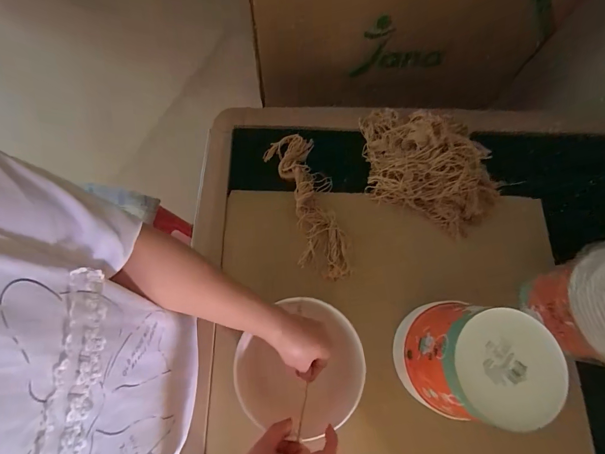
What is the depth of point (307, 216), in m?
0.59
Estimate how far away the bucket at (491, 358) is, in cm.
44.0
